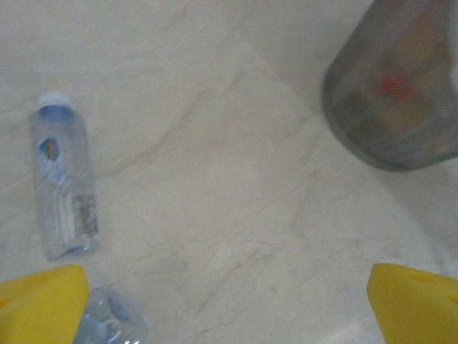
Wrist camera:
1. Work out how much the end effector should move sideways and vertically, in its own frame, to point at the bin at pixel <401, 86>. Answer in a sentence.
To center the bin at pixel <401, 86> on the tool axis, the gripper moves 193mm to the right and 24mm up.
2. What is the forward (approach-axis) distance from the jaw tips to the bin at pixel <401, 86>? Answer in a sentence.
In the gripper's forward direction, the gap from the tips to the bin at pixel <401, 86> measures 247mm.
